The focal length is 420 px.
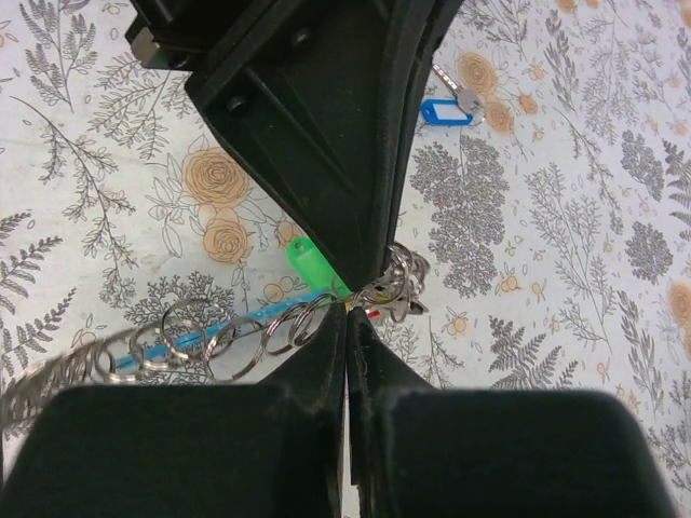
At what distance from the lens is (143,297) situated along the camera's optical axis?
0.232 metres

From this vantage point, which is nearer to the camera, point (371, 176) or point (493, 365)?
point (371, 176)

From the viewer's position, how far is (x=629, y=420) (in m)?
0.033

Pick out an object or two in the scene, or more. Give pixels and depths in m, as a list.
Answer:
- blue-tagged key (443, 110): 0.327 m

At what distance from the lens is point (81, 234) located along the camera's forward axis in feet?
0.745

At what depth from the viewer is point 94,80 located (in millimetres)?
244

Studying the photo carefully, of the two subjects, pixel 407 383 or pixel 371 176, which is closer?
pixel 407 383

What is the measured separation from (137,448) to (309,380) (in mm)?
53

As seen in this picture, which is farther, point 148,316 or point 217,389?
point 148,316

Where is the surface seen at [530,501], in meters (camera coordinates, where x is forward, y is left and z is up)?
(0.029, -0.013, -0.017)

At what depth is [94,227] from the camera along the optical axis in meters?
0.230

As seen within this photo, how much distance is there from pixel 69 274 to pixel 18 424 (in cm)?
7.6

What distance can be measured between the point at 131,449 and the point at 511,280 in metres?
0.326

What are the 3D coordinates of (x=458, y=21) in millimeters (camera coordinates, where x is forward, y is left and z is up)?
(357, -93, 207)

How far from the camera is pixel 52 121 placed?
0.232 metres

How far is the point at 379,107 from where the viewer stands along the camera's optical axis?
0.116 m

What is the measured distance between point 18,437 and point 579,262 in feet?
1.292

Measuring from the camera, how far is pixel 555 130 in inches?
14.73
